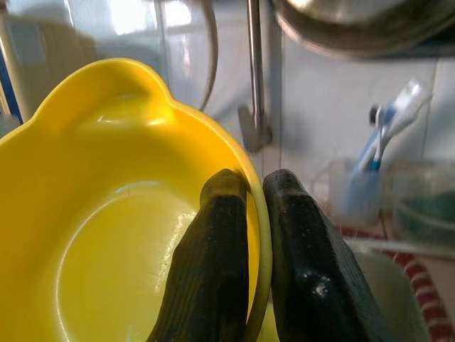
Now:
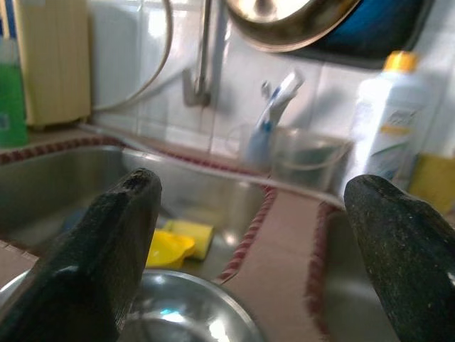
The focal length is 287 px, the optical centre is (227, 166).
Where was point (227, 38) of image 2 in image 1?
[283, 53]
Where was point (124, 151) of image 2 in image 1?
hidden
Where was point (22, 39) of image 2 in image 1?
[24, 110]
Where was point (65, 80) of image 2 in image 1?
hidden
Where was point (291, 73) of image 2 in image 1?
[411, 86]
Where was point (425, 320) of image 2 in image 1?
on the gripper
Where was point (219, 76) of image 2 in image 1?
[280, 103]
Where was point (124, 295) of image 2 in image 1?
on the gripper
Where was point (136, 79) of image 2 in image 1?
hidden
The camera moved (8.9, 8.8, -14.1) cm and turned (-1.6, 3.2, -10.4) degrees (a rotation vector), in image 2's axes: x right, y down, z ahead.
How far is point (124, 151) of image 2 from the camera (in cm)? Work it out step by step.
In image 1: hidden, so can't triangulate
Estimated depth: about 59.1 cm
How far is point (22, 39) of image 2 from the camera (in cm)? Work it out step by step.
In image 1: (24, 110)
Lens distortion: small
Corrected for the turn = (24, 110) rotated by (1.6, -3.2, 10.4) degrees = (12, 60)
Shift in y = 60 - 39 = 21 px
Pixels from centre = 60 - 166 = -106 px
Depth = (focal length * move down - pixels from centre * move ahead) / shift = (287 * 8.8 - (-106) * (-14.1)) / 21 = (2525.6 - 1494.6) / 21 = 1031 / 21 = 49.1 cm
